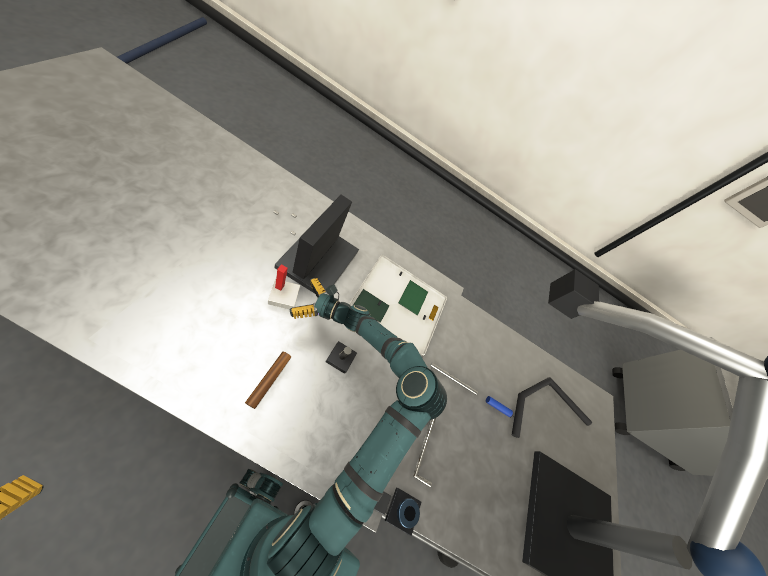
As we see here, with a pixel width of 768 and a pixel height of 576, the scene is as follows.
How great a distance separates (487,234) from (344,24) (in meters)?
2.435

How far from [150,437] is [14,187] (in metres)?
1.137

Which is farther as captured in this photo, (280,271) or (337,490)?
(280,271)

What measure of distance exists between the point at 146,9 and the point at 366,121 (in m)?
2.258

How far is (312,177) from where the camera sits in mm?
2549

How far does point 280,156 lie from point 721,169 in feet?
11.973

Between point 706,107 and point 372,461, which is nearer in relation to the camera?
point 372,461

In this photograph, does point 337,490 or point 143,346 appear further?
point 143,346

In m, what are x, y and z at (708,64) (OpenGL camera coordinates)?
(2.245, 1.546, -2.016)

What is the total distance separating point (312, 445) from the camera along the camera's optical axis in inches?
34.70

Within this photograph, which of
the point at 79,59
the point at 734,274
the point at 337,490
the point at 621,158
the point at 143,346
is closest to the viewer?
the point at 337,490

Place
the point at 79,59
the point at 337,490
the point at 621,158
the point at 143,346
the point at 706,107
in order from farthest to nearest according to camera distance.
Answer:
the point at 621,158
the point at 706,107
the point at 79,59
the point at 143,346
the point at 337,490

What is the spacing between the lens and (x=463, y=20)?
7.798 feet

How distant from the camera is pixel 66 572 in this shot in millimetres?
1127

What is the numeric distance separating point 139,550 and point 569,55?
395.3 cm

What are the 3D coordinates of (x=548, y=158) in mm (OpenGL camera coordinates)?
(1597, 1258, -2831)

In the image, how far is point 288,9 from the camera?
2.845 metres

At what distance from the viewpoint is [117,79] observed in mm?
1234

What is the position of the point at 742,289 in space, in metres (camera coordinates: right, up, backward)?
(3.622, -0.015, -2.945)

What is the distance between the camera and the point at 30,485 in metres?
0.444

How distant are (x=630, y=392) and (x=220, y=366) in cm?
316.5

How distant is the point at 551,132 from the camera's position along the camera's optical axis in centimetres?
267.1

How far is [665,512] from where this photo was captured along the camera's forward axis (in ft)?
7.507
